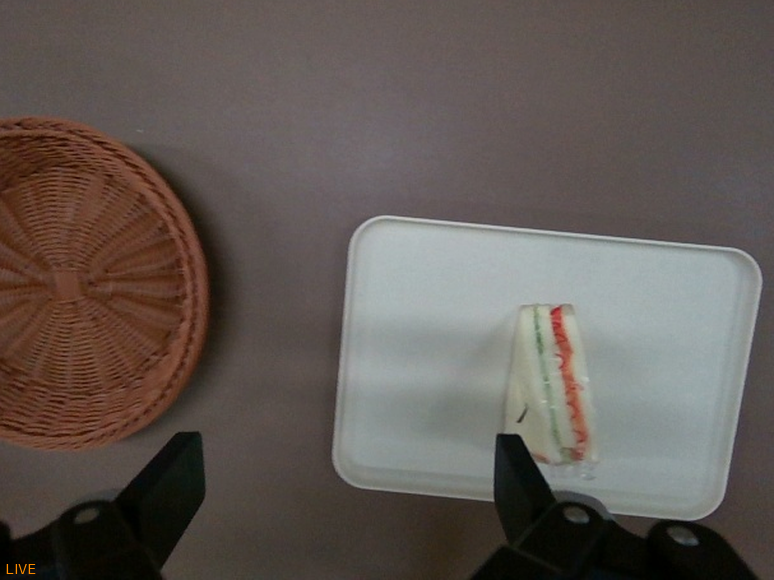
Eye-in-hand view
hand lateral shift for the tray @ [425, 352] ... 0.05 meters to the right.
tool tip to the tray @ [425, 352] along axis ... 0.31 meters.
